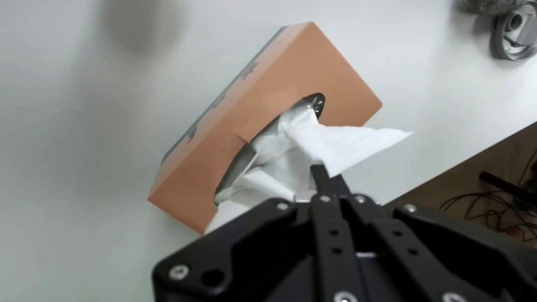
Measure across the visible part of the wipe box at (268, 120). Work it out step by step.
True span ≈ 23.3 cm
Edges: (164, 210), (343, 57)
Span in pixels = sqrt((343 - 164)^2 + (210 - 57)^2) = 235 px
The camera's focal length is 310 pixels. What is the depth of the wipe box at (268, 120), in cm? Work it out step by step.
Depth = focal length * true span / span in pixels = 310 * 23.3 / 235 = 30.7 cm
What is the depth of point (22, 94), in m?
0.363
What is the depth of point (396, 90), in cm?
45.0
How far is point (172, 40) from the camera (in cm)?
37.3
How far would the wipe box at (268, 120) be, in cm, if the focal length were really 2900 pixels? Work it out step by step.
Depth = focal length * true span / span in pixels = 2900 * 23.3 / 235 = 287.5 cm
